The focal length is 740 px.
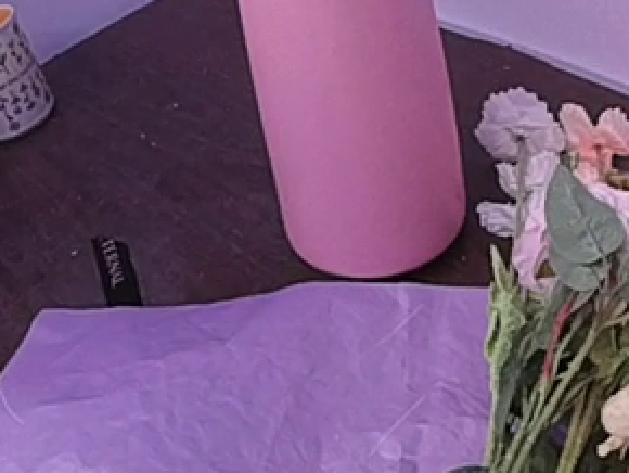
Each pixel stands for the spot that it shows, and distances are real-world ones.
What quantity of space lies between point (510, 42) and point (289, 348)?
42.4cm

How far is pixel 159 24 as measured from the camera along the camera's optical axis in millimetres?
845

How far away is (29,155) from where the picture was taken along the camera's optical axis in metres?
0.685

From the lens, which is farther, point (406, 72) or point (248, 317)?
point (248, 317)

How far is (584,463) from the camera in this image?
323 millimetres

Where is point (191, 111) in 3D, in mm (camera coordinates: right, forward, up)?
(-113, 674, 117)

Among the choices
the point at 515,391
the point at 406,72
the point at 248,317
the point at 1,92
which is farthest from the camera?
the point at 1,92

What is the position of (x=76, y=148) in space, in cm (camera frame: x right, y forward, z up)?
(-22.4, 67.1, 8.6)

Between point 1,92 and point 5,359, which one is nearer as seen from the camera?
point 5,359

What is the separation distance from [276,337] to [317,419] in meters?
0.061

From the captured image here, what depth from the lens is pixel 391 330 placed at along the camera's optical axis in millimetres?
434

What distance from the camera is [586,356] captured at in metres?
0.346

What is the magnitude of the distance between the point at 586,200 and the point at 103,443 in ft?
0.949

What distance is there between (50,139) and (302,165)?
14.74 inches

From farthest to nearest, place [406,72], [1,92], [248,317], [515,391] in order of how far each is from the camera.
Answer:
[1,92], [248,317], [406,72], [515,391]

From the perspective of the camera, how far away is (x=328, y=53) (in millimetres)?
364

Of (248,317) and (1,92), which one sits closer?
(248,317)

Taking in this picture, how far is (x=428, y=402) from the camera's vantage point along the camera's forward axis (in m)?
0.394

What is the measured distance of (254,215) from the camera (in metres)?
0.544

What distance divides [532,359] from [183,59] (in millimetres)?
548

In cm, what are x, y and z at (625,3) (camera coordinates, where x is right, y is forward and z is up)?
(26.0, 56.5, 20.1)

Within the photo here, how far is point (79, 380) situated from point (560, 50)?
1.656 feet

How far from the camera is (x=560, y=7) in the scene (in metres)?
0.620
